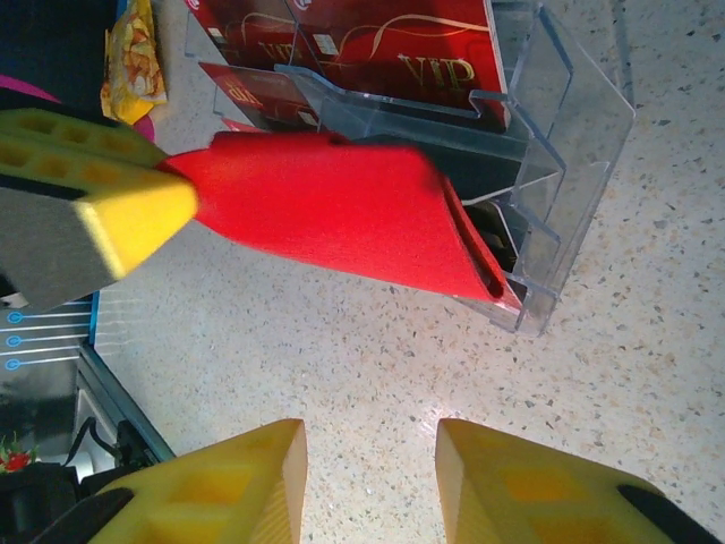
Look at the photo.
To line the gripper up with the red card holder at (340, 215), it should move 0.3 inches left and 1.2 inches up.
